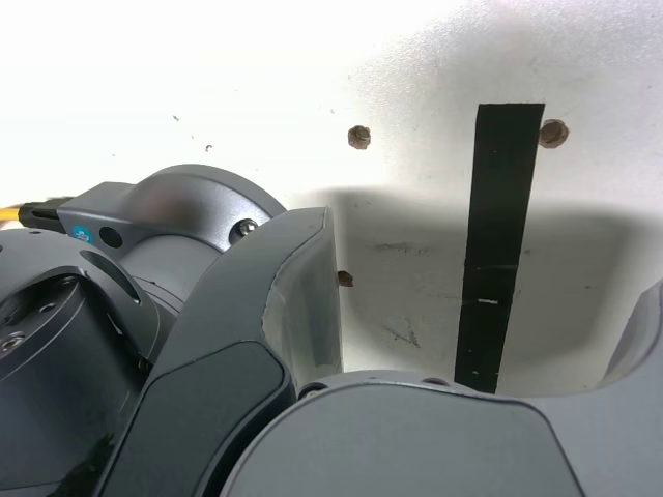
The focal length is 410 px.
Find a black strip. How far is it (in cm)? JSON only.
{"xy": [508, 128], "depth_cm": 13.3}
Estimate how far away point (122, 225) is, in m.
0.17
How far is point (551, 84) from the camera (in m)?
0.12
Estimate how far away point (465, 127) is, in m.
0.14
